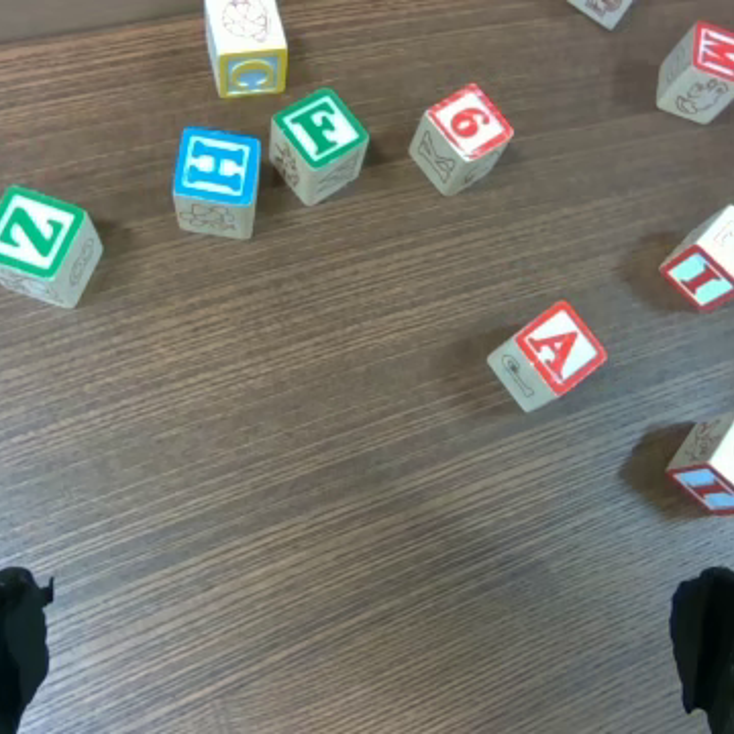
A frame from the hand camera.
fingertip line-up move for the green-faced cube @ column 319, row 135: Left 0.8 inches and up 1.5 inches
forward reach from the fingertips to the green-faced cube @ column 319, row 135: 8.3 inches
